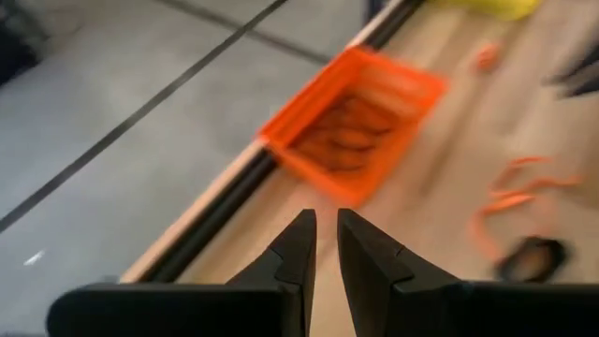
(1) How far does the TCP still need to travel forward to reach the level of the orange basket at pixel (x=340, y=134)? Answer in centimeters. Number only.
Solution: 22.4
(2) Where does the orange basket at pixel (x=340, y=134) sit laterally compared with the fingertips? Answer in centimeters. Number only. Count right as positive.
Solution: 3.1
